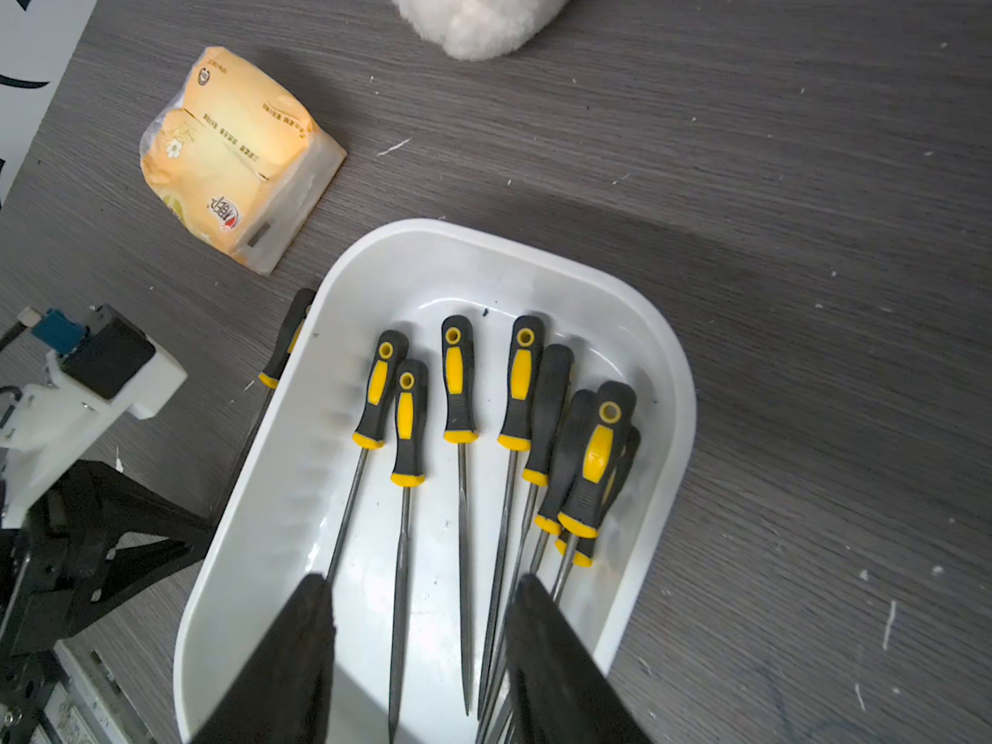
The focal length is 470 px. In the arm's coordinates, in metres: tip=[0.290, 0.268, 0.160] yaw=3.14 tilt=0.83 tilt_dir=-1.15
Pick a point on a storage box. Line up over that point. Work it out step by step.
Storage box: at (676, 426)
Where the gripper would land: (430, 595)
Offset right in the picture ≈ 0.053 m
Offset up in the picture ≈ 0.036 m
Picture right, in the arm's axes = (cos(yaw), sin(yaw)) = (cos(3.14), sin(3.14)) = (-1.000, 0.002)
Picture up, in the arm's axes = (-sin(yaw), cos(yaw)) = (-0.002, -1.000)
Move = offset right × picture right + offset up × picture up = 0.053 × (-1.000, 0.002) + 0.036 × (-0.002, -1.000) = (-0.053, -0.036) m
Target = tip + move = (0.290, 0.268) + (-0.053, -0.036) = (0.237, 0.232) m
Distance to move = √((-0.053)² + (-0.036)²) = 0.064 m
Lined up already (within 0.02 m)? 0.064 ≥ 0.02, so no
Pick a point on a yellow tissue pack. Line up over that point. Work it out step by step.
Yellow tissue pack: at (231, 158)
Where the gripper would land: (430, 595)
Offset right in the picture ≈ -0.181 m
Offset up in the picture ≈ 0.202 m
Picture right, in the arm's axes = (cos(yaw), sin(yaw)) = (cos(3.14), sin(3.14)) = (-1.000, 0.002)
Picture up, in the arm's axes = (-sin(yaw), cos(yaw)) = (-0.002, -1.000)
Move = offset right × picture right + offset up × picture up = -0.181 × (-1.000, 0.002) + 0.202 × (-0.002, -1.000) = (0.181, -0.202) m
Target = tip + move = (0.290, 0.268) + (0.181, -0.202) = (0.471, 0.066) m
Distance to move = √(0.181² + (-0.202)²) = 0.271 m
Lined up already (within 0.02 m)? 0.271 ≥ 0.02, so no
